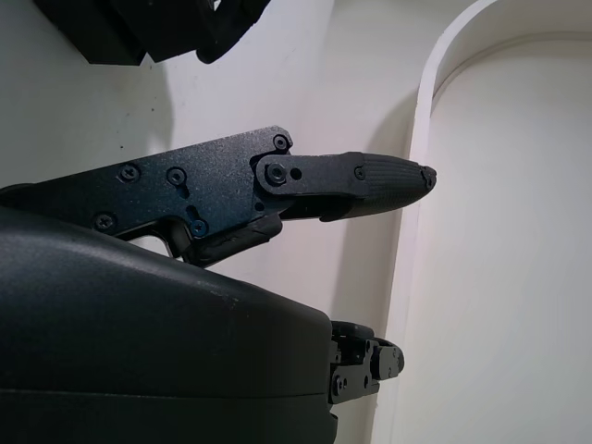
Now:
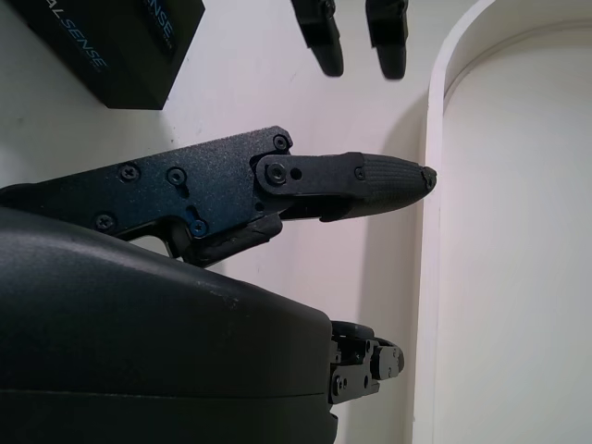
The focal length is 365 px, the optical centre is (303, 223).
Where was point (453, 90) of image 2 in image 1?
[444, 89]
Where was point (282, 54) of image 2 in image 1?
[276, 34]
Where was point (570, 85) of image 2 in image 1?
[555, 95]
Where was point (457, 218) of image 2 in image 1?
[436, 216]
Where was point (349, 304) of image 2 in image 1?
[324, 292]
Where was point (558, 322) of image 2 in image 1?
[523, 322]
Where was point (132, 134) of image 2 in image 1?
[114, 95]
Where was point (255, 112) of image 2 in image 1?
[244, 90]
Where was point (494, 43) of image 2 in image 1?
[487, 46]
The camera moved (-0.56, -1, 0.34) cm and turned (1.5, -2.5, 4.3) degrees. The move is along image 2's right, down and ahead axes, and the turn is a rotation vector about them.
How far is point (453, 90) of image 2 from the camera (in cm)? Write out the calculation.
Match in image 1: (444, 89)
Lens distortion: small
With the camera's turn undone = (444, 89) rotated by (-1.5, 2.5, -4.3) degrees = (451, 87)
Shift in y = 87 - 90 = -3 px, too small to triangulate
Estimated depth ≈ 106.8 cm
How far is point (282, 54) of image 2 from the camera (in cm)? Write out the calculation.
Match in image 1: (276, 34)
Lens distortion: small
With the camera's turn undone = (276, 34) rotated by (-1.5, 2.5, -4.3) degrees = (279, 48)
Shift in y = 48 - 54 = -6 px, too small to triangulate
Estimated depth ≈ 55.6 cm
